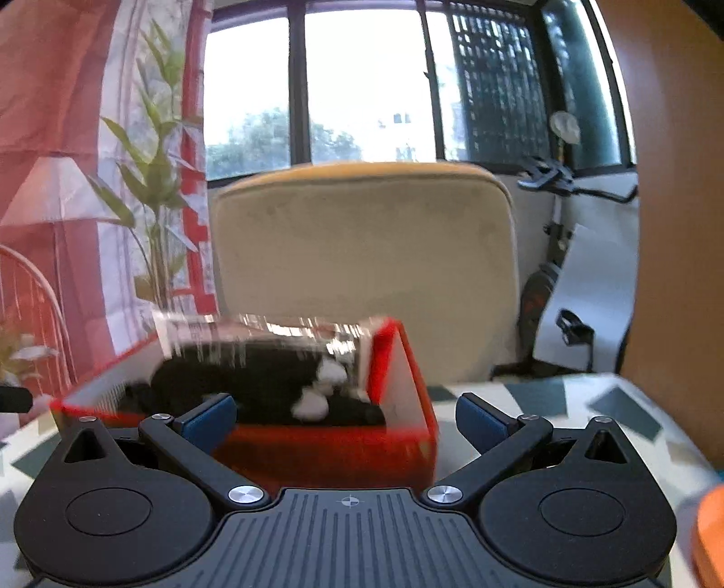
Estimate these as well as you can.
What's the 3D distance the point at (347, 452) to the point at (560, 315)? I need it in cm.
I get 98.8 cm.
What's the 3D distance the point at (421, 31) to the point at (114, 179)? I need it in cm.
I get 189.9 cm.
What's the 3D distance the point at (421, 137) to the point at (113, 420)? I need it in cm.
I get 185.0 cm.
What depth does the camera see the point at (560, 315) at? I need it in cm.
The depth is 90.0 cm.
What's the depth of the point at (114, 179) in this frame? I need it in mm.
542 mm.
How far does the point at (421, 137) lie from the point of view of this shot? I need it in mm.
Estimated at 1606 mm.
